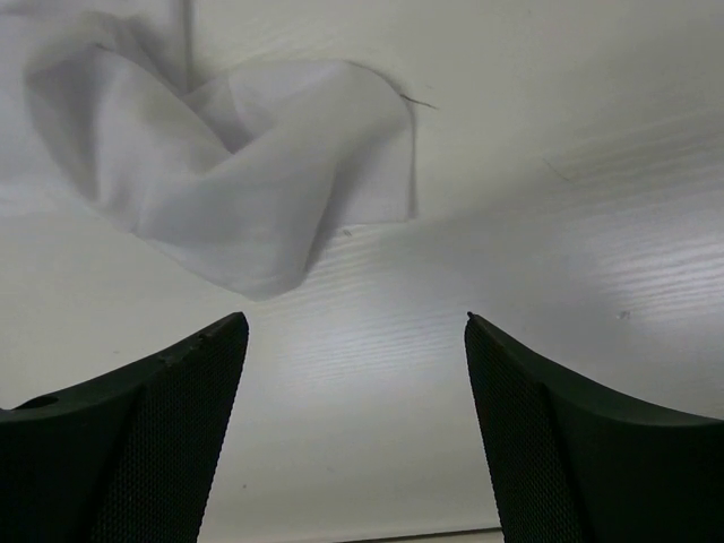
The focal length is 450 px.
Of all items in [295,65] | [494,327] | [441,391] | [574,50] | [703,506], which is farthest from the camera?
[441,391]

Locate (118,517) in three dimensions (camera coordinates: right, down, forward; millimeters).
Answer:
(-44, 43, 76)

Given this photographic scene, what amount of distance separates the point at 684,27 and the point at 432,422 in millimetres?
218

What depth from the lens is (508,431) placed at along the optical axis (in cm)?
10.2

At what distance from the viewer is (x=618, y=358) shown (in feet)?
0.720

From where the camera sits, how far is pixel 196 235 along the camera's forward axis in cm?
20.8

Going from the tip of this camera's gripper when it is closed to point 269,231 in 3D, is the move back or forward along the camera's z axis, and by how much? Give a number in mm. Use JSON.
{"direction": "forward", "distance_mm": 68}

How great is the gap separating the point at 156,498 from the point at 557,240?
0.188 meters

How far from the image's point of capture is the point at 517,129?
0.656ft

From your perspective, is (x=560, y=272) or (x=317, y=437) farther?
(x=317, y=437)

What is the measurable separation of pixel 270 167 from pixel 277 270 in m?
0.064

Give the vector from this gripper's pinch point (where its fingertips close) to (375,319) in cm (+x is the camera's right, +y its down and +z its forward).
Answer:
(0.7, 0.9, 9.1)

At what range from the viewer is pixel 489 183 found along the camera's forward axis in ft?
0.686

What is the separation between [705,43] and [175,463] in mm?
236

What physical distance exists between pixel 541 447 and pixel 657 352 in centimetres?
17.0

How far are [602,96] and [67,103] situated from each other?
231 mm

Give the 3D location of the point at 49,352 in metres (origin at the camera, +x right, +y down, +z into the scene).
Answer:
(-0.216, 0.056, 0.293)

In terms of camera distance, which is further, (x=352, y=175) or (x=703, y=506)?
(x=352, y=175)

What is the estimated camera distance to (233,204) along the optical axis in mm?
197

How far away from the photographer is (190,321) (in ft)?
0.865

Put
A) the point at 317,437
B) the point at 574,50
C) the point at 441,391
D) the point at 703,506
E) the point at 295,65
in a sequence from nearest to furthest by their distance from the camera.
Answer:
the point at 703,506
the point at 574,50
the point at 295,65
the point at 441,391
the point at 317,437

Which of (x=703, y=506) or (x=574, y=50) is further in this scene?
(x=574, y=50)

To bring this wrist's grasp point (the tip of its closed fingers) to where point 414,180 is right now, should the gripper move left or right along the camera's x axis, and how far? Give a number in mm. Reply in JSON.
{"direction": "right", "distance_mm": 26}

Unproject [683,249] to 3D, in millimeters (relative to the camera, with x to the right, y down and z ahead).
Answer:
(142, -9, 200)

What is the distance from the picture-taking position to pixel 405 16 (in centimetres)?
19.6

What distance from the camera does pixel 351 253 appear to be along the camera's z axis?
23.2 cm

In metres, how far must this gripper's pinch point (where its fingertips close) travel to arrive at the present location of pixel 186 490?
0.068
